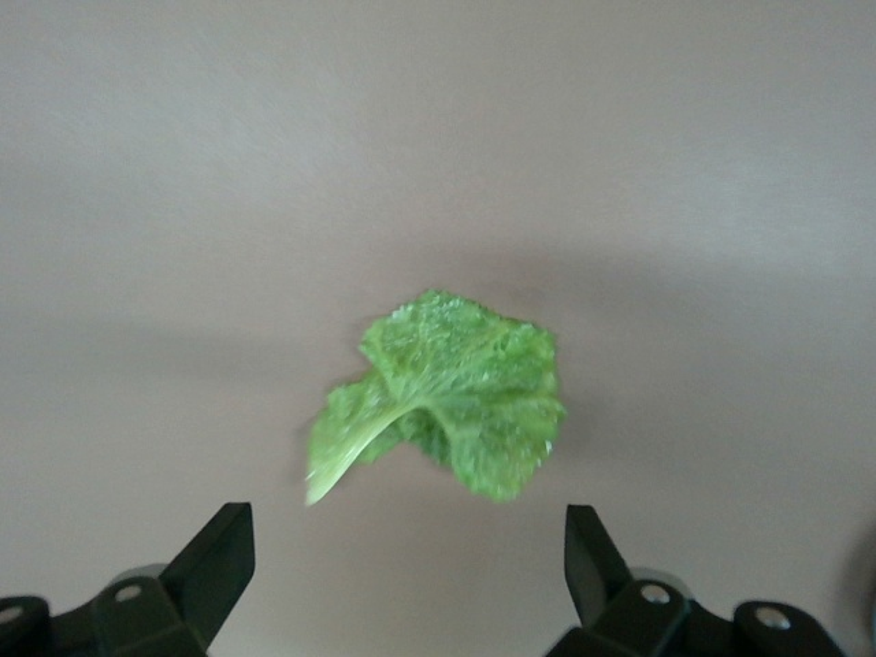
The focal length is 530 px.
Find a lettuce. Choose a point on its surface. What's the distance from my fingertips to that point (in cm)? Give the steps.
Where the fingertips would meet: at (409, 535), depth ≈ 16.4 cm
Lettuce: at (453, 404), depth ≈ 31.5 cm
Ahead = object depth − fingertip depth = 31.5 − 16.4 = 15.1 cm
Right of the fingertips ≈ 1.7 cm
Down from the fingertips ≈ -2.1 cm
Distance = √(ahead² + right² + down²) = √(15.1² + 1.7² + (-2.1)²) = 15.3 cm
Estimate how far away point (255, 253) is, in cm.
30.7
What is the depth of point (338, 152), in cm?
29.6
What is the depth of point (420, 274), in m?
0.31
